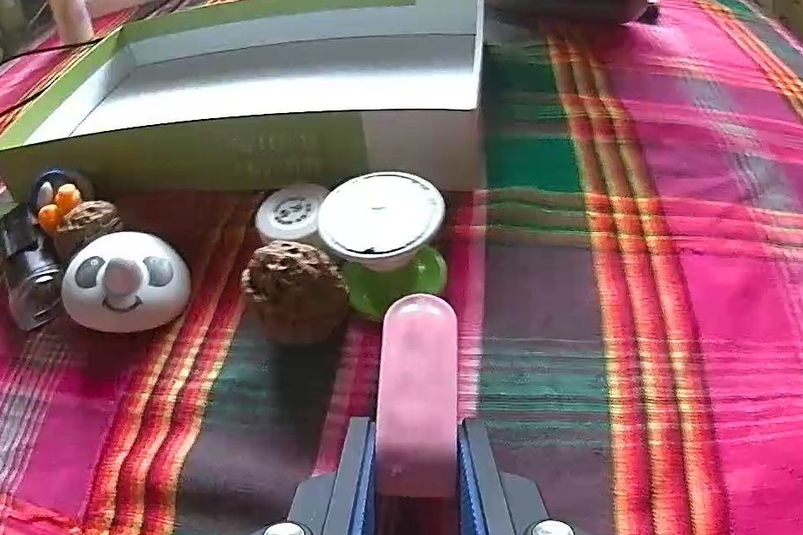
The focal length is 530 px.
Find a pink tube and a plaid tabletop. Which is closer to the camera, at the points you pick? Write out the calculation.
Pink tube: pixel (419, 377), depth ~ 11.3 cm
Plaid tabletop: pixel (714, 276), depth ~ 15.5 cm
Comparison: 11.3 < 15.5
Closer: pink tube
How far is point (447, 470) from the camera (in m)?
0.11
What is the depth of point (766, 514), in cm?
10.5
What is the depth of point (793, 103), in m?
0.23
